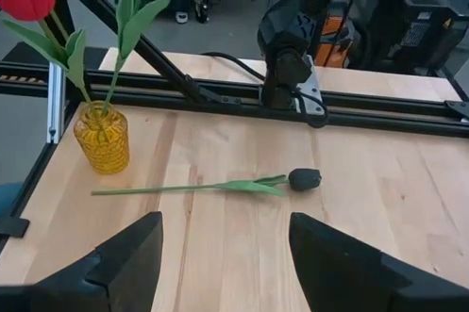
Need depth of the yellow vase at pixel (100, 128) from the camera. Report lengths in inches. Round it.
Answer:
Looks like 16 inches.
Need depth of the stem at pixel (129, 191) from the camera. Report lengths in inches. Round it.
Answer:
Looks like 18 inches.
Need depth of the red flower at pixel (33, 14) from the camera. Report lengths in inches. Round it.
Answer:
Looks like 8 inches.
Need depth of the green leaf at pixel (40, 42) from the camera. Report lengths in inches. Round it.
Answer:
Looks like 10 inches.
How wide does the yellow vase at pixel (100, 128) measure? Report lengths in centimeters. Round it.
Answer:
roughly 7 centimeters
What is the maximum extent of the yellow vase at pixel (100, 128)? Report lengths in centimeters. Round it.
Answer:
That's around 11 centimeters.
